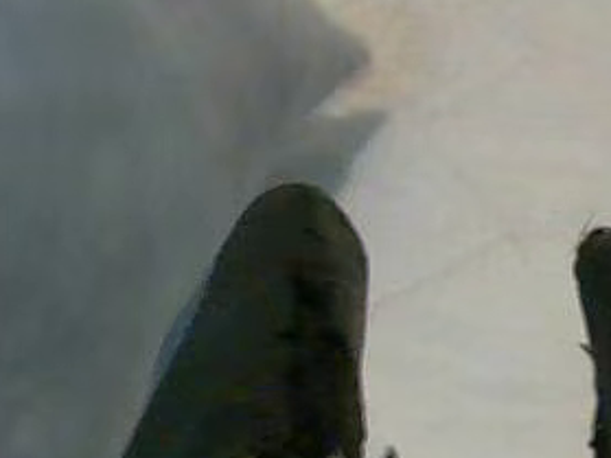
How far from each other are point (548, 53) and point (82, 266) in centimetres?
26.5

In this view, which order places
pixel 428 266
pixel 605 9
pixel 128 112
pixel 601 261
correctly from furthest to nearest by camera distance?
pixel 605 9, pixel 428 266, pixel 128 112, pixel 601 261

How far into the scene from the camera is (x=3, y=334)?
0.219 meters

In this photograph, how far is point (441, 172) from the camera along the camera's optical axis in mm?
371

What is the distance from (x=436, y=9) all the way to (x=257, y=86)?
198mm

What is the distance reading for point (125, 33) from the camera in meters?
0.269

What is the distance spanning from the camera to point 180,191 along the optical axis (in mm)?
278

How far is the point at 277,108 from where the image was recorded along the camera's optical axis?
329 mm

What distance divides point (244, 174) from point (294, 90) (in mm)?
45

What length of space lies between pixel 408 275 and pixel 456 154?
0.241 ft

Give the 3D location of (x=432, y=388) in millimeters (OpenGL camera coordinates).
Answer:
(41, -51, -285)

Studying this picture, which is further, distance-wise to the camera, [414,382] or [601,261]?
[414,382]

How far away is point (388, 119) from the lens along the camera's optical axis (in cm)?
41.1

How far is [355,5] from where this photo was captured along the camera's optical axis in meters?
0.507

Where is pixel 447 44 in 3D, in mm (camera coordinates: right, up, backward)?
(73, 94, -447)

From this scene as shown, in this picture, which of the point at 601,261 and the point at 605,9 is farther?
the point at 605,9

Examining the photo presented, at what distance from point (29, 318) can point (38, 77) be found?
6.4cm

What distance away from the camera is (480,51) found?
0.435 meters

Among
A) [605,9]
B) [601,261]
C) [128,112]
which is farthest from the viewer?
[605,9]

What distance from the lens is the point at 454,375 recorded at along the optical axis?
286 millimetres

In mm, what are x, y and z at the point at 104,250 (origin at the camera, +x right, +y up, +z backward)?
(-53, -5, -247)

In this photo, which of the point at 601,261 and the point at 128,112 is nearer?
the point at 601,261

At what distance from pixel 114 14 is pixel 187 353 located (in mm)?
213
